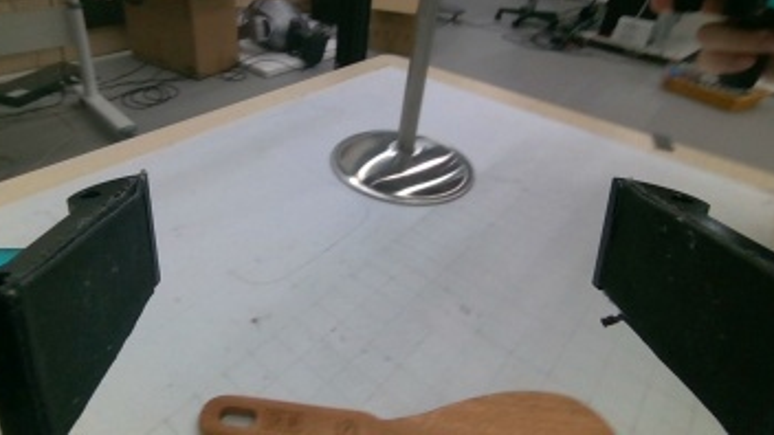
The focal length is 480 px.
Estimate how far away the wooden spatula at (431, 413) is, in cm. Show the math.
Actual span ≈ 22.0 cm
Edge pixels: (201, 413), (594, 413)
Span in the image = 594 − 201 = 393 px
Distance from the camera = focal length × actual span / span in the image = 480 × 22.0 / 393 = 26.9 cm
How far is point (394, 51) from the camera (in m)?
2.876
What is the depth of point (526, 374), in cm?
29.4
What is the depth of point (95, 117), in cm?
193.1
